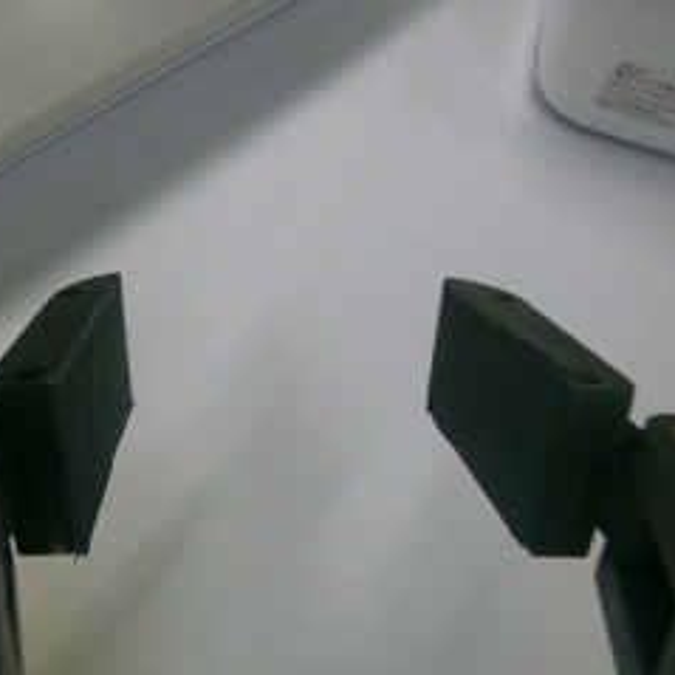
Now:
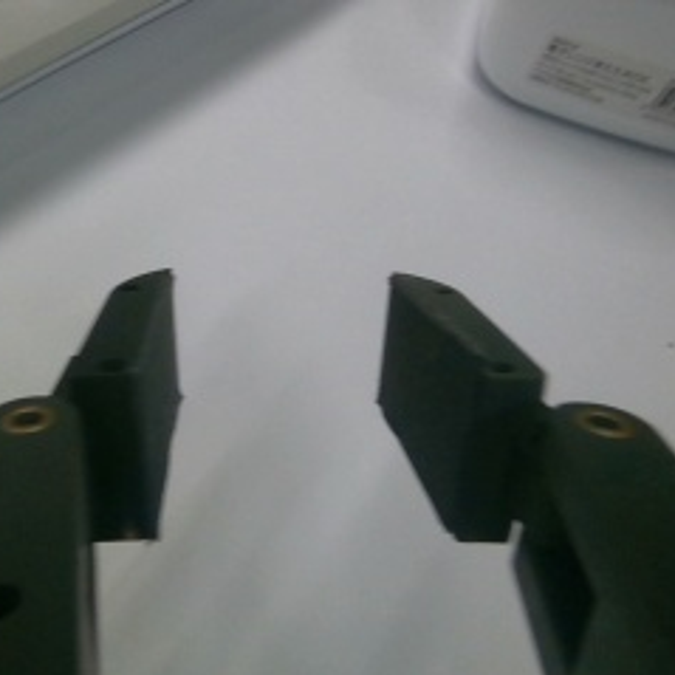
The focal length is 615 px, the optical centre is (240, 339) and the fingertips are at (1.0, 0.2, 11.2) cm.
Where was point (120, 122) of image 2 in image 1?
[183, 151]
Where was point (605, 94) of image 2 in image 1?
out of view
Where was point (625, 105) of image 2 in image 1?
out of view
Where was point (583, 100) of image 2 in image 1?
[651, 124]
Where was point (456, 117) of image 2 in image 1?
[517, 143]
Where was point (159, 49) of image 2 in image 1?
[219, 76]
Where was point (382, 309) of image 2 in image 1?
[434, 315]
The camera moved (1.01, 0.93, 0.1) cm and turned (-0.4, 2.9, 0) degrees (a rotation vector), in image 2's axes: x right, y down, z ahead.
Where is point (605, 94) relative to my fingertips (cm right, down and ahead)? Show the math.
Same point in image 1: out of view, so can't triangulate
Depth: about 22.1 cm
Right of the camera: about 13.3 cm
Down from the camera: about -8.9 cm
From the fingertips = (right, down, depth) - fingertips = (13.3, -8.9, 22.1) - (1.0, 0.2, 11.2) = (12.3, -9.1, 10.9) cm
Between the fingers? no
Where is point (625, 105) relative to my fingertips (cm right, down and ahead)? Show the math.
Same point in image 1: out of view, so can't triangulate
Depth: about 22.2 cm
Right of the camera: about 14.1 cm
Down from the camera: about -8.5 cm
From the fingertips = (right, down, depth) - fingertips = (14.1, -8.5, 22.2) - (1.0, 0.2, 11.2) = (13.1, -8.7, 11.0) cm
Between the fingers? no
